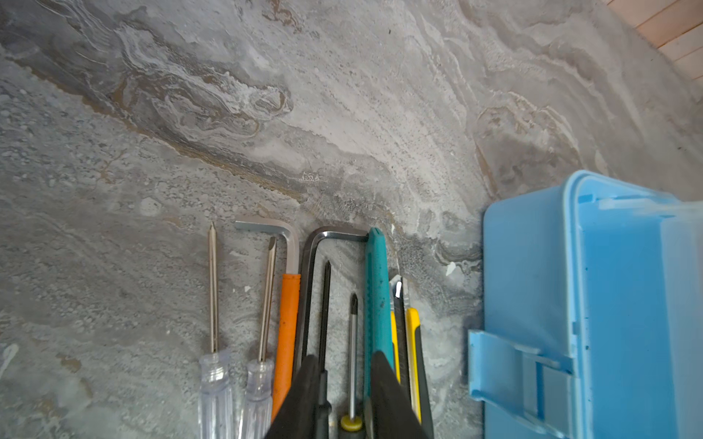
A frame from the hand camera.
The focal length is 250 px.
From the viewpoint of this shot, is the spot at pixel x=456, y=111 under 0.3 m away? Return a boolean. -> True
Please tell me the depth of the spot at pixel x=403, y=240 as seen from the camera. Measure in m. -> 0.195 m
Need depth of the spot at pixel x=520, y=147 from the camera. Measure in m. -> 0.249 m
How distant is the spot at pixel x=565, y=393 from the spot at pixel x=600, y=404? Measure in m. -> 0.167 m
